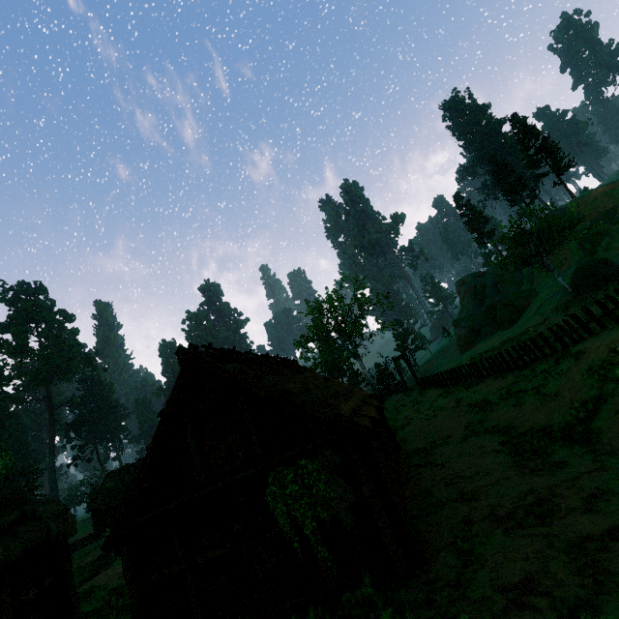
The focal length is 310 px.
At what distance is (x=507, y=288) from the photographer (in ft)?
169

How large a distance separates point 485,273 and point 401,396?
138 feet

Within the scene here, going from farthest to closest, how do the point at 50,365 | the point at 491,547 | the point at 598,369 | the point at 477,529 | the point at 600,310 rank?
1. the point at 50,365
2. the point at 600,310
3. the point at 598,369
4. the point at 477,529
5. the point at 491,547

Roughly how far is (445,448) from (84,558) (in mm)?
29093

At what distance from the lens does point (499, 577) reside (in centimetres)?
633

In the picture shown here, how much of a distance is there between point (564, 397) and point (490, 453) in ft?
12.5

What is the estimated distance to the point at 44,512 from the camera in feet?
35.0

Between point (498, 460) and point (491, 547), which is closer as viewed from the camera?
point (491, 547)

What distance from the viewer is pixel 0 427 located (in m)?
63.2

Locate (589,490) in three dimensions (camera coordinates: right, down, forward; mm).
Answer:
(7018, 4546, 7758)

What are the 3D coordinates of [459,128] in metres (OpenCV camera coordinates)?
(36.45, -43.95, 75.00)

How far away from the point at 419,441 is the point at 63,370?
78.0 meters

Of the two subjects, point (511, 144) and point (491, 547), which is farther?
point (511, 144)

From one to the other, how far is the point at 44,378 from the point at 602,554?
265 ft

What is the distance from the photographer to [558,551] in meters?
6.33

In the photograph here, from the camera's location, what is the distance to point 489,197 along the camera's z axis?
73.8m

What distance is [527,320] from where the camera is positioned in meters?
36.8

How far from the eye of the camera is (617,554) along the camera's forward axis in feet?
18.6

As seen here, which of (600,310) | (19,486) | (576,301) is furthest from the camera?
(19,486)

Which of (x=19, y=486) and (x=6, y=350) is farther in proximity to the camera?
(x=6, y=350)

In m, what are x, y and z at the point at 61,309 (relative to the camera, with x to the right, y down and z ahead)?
(-57.16, 0.11, 71.31)

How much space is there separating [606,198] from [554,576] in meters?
49.6

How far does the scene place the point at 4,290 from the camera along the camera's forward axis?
7038 cm
